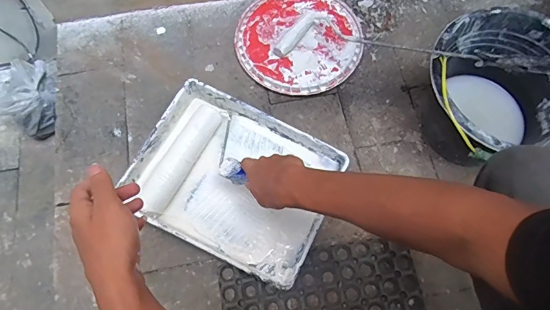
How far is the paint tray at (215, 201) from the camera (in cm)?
72.9
